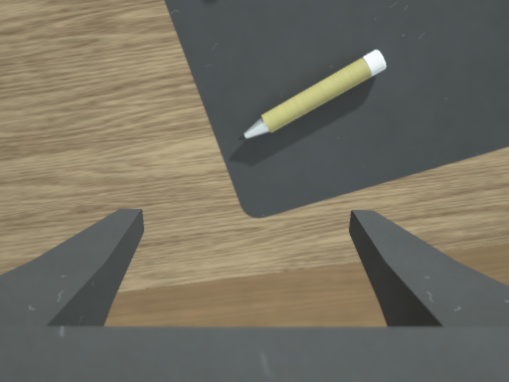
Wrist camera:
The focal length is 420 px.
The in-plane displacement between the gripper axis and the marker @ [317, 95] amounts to 5.6 cm right and 1.1 cm up.
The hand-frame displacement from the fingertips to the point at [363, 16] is 9.1 cm right, 7.0 cm up and 22.0 cm forward.
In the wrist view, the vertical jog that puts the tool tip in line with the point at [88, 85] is 1.8 cm up.
